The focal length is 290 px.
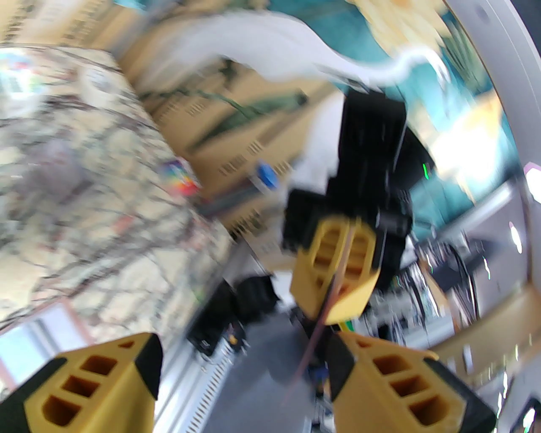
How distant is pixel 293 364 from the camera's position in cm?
69.1

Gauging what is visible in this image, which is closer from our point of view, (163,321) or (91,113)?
(163,321)

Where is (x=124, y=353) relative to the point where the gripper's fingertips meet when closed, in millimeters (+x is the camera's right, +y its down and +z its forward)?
(-32, -2, -20)

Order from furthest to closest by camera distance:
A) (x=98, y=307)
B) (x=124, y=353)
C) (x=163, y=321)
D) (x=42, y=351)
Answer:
(x=163, y=321), (x=98, y=307), (x=42, y=351), (x=124, y=353)

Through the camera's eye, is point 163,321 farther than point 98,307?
Yes

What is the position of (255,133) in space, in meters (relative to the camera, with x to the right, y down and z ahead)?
(0.026, -0.196, 0.732)

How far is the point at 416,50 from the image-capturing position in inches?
21.63

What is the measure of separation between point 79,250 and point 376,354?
1.368 feet

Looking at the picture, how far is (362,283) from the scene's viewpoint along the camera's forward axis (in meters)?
0.142

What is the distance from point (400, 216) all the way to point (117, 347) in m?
0.197

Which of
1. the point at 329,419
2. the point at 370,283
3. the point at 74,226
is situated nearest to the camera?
the point at 370,283

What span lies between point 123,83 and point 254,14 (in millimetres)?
411

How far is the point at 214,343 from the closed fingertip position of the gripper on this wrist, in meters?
0.444

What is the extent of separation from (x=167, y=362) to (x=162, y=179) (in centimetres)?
40.7

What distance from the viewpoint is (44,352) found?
0.762 feet

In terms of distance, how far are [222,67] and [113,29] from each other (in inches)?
14.31

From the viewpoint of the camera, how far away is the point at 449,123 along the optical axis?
586 mm

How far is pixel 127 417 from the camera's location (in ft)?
0.179

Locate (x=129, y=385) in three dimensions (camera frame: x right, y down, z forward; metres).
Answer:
(-0.032, 0.049, 0.061)

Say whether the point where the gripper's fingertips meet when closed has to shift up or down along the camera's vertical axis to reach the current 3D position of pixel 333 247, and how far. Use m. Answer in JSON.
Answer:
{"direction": "up", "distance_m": 0.022}

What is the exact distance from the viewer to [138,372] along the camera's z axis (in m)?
0.068

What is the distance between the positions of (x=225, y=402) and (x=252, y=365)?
0.134 m

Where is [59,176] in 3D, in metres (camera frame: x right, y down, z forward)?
(-0.308, -0.053, 0.391)

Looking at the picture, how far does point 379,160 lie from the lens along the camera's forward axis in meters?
0.170

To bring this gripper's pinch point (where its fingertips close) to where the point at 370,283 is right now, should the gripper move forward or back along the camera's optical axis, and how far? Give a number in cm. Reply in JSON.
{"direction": "forward", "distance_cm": 5.2}

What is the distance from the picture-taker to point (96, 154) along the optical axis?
0.491 m

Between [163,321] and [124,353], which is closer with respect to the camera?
[124,353]
